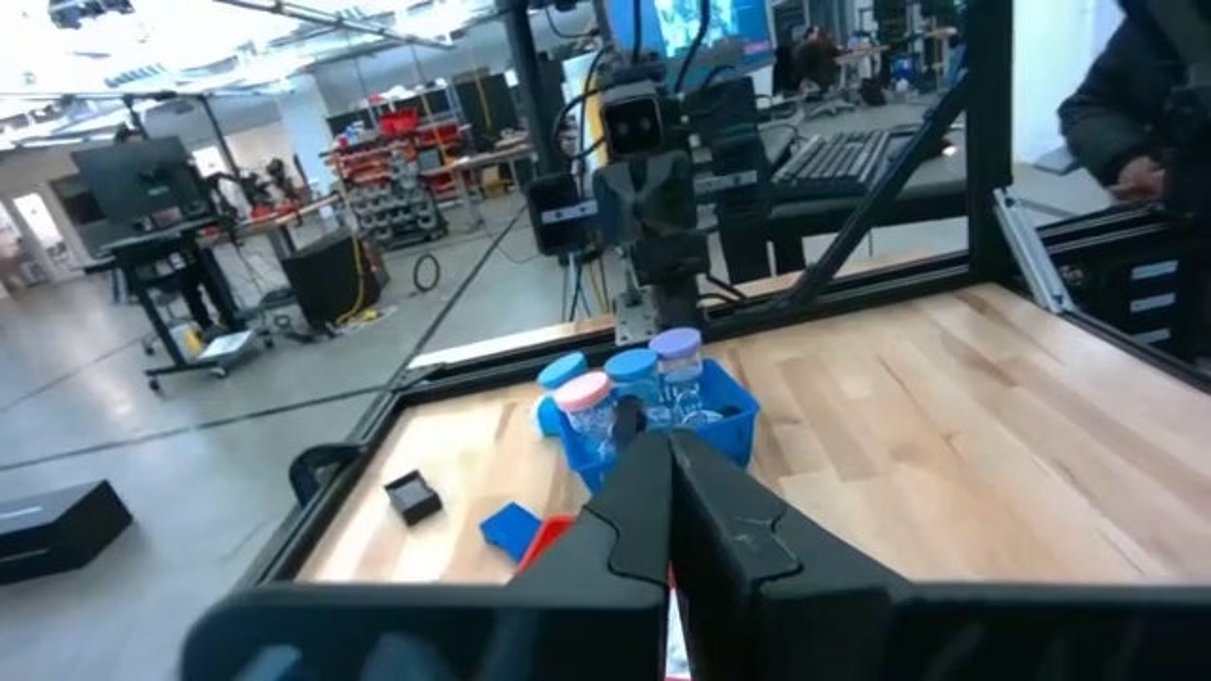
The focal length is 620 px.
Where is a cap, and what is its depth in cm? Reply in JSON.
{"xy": [581, 394], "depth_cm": 46.3}
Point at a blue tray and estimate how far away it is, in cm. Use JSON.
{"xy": [721, 398], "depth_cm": 51.9}
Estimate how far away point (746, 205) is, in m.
0.492
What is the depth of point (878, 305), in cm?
71.5
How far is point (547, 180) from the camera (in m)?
0.494
